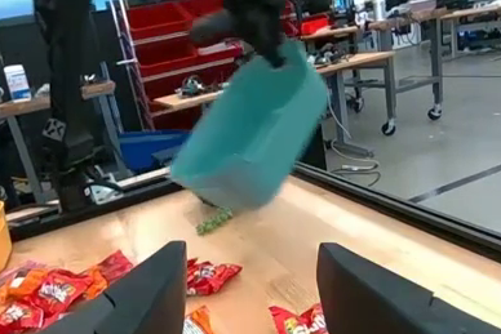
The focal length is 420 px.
[request] Tell me the horizontal and vertical moves to align the end effector with the red packet at x=300, y=329. Tell me briefly.
[reply] Move 5.8cm right and 17.3cm down.
[request] tcp to the red packet at x=300, y=329 along the approach axis, how far
Tell me briefly.
[reply] Still 17.7cm.
